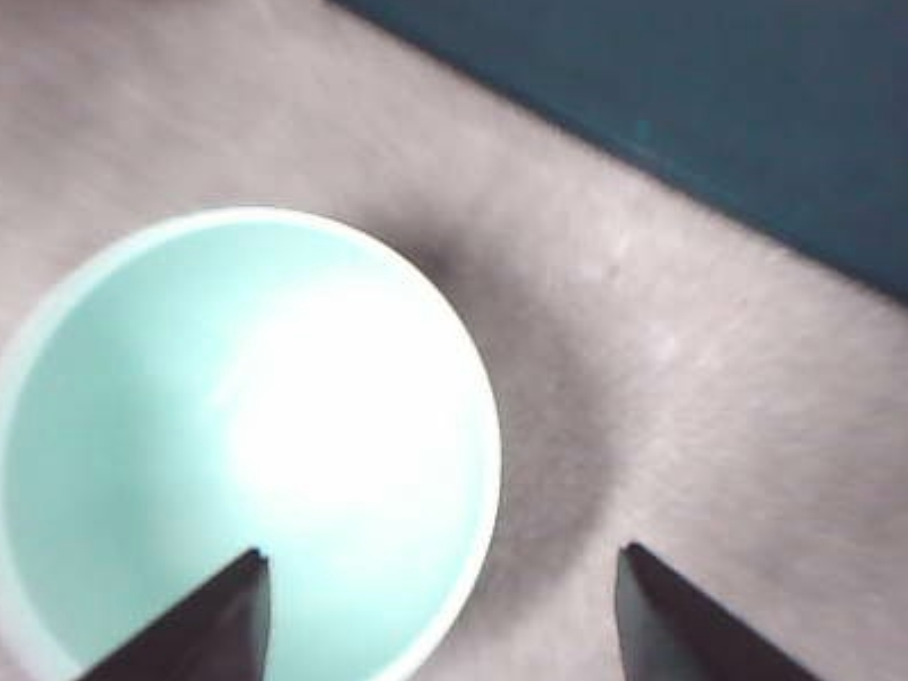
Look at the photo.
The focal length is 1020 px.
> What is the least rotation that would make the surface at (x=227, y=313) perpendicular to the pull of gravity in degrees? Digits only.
74
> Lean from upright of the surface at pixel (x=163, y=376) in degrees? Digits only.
23
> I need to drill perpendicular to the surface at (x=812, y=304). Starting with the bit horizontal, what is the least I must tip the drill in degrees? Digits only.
90
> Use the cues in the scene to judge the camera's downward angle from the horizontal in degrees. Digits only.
74
